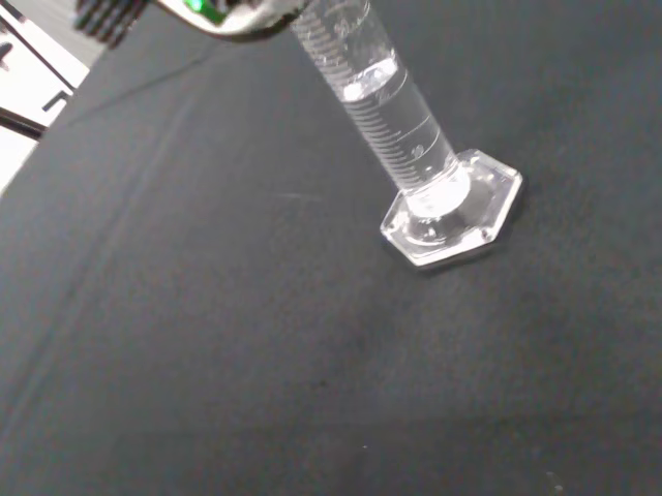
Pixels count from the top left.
### Give an estimate of the distance between the spot at pixel <33, 71> and the graduated cylinder at <397, 119>. I need it in m. Format: JSON
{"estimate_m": 3.260}

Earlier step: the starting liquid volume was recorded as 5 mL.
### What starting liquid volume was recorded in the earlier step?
5 mL

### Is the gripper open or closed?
It can't be told from this photo, because the gripper's fingers aren't clearly visible.

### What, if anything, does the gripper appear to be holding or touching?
can't tell; its fingertips aren't clearly in view

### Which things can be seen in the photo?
clear measuring cylinder, dark tabletop, part of the gripper

